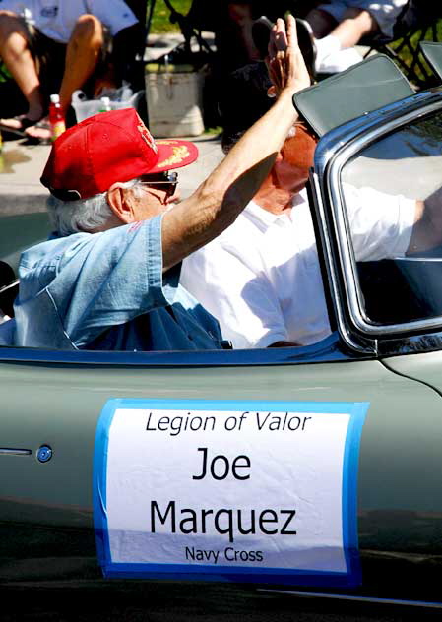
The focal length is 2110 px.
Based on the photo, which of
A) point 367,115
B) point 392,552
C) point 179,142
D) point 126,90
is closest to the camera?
point 392,552

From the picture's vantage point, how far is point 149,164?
546 cm

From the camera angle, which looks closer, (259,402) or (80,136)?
(259,402)

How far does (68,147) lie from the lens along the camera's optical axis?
546 centimetres

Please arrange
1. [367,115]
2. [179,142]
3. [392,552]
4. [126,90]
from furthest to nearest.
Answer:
1. [126,90]
2. [179,142]
3. [367,115]
4. [392,552]

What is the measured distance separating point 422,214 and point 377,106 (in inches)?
11.4

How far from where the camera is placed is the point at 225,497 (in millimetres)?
4047

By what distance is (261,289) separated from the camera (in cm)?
584

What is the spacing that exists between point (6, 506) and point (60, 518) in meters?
0.15

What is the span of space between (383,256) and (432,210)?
0.36 m

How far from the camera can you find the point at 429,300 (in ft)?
14.3

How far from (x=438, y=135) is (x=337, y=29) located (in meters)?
8.11

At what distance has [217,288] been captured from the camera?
5.75 metres

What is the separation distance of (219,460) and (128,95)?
962cm

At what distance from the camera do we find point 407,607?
12.9 feet

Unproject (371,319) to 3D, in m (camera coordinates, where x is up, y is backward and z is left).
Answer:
(-0.02, -4.27, -0.30)

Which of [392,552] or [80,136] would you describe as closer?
[392,552]

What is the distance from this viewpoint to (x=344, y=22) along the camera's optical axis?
42.5 feet

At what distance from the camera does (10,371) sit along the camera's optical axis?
15.3 feet

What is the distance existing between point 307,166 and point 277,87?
3.24 ft

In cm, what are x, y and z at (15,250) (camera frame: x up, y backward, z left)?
(22, -754, 73)

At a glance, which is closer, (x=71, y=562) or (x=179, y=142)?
(x=71, y=562)

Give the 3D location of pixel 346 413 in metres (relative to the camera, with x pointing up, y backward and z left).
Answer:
(-0.20, -4.05, -0.24)
